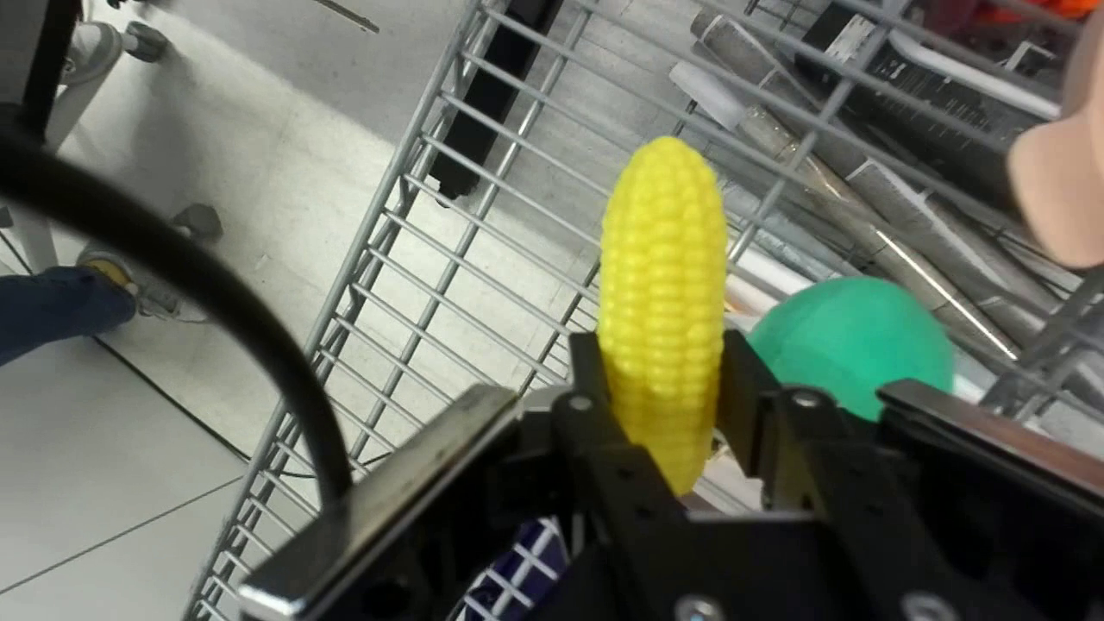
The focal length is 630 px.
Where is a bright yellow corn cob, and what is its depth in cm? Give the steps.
Pixel: (661, 309)
Opposite edges: (600, 312), (722, 317)
Size in pixels = √((722 - 600)² + (317 - 312)²) = 122 px
Physical size ≈ 3.0 cm
Distance = focal length · physical size / size in pixels = 630 · 3.0 / 122 = 15.5 cm
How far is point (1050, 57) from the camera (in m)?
0.586
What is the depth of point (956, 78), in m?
0.603
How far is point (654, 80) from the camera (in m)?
0.944
